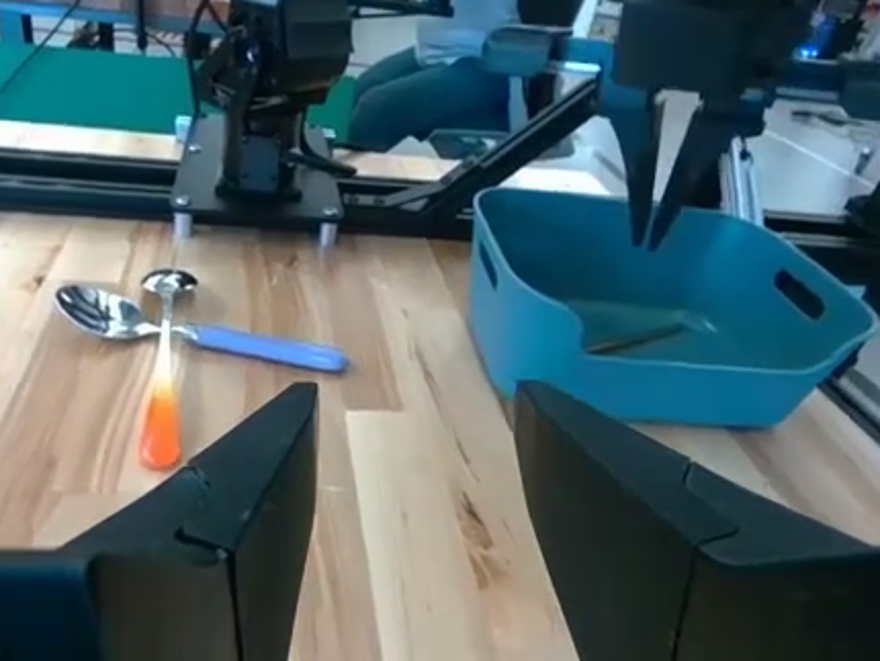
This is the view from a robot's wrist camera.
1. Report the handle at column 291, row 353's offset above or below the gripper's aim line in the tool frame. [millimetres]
102 mm down
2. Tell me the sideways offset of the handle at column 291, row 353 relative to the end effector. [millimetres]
51 mm to the left
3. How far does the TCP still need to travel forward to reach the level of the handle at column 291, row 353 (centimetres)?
About 24.6 cm
